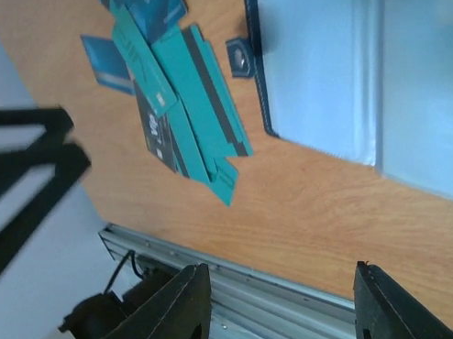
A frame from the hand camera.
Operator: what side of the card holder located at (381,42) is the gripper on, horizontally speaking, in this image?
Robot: Left
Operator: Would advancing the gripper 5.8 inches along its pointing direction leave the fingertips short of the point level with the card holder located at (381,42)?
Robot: No
